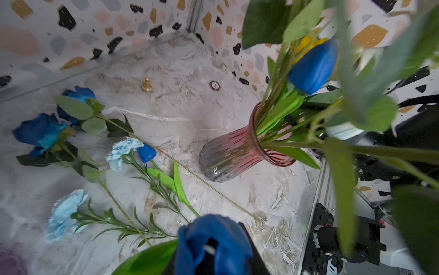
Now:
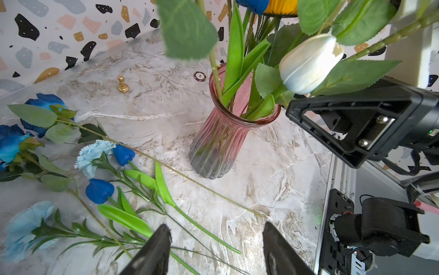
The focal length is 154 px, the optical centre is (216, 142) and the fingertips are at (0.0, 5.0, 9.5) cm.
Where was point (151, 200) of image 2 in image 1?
[168, 198]
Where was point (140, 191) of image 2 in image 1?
[159, 189]
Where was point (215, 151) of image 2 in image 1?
[228, 161]
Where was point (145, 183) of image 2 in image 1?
[163, 182]
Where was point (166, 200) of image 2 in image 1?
[181, 198]
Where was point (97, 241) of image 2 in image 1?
[123, 229]
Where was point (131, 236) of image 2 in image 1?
[153, 227]
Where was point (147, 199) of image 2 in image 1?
[165, 196]
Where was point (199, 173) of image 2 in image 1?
[210, 176]
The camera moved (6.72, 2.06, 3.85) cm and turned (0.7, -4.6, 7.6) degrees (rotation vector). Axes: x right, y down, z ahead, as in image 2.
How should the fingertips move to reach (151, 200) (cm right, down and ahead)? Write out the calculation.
In image 1: (168, 198)
Lens distortion: small
With the camera's turn undone = (168, 198) rotated by (-0.7, 4.6, -7.6) degrees = (189, 204)
Shift in x = 189 - 151 = 38 px
Pixels from centre = 189 - 216 = -27 px
Depth = (focal length * move right - pixels from centre * move ahead) / shift = (154 * 6.72 - (-27) * 3.85) / 38 = (1034.88 - (-103.95)) / 38 = 1138.83 / 38 = 30.0 cm
Right of the camera: about -12.6 cm
Down from the camera: about 10.5 cm
Offset = (right, down, depth) - fingertips = (-12.6, 10.5, 30.0) - (0.0, 5.0, 9.5) = (-12.6, 5.5, 20.5) cm
Is that point where the fingertips would close? no
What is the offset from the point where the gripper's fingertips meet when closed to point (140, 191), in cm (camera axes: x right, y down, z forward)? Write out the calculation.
In image 1: (159, 189)
Lens distortion: small
With the camera's turn undone = (159, 189) rotated by (-0.7, 4.6, -7.6) degrees = (179, 196)
Shift in x = 179 - 140 = 39 px
Pixels from centre = 179 - 216 = -37 px
Depth = (focal length * move right - pixels from centre * move ahead) / shift = (154 * 6.72 - (-37) * 3.85) / 39 = (1034.88 - (-142.45)) / 39 = 1177.33 / 39 = 30.2 cm
Right of the camera: about -15.0 cm
Down from the camera: about 9.0 cm
Offset = (right, down, depth) - fingertips = (-15.0, 9.0, 30.2) - (0.0, 5.0, 9.5) = (-15.0, 4.0, 20.7) cm
Is that point where the fingertips would close? no
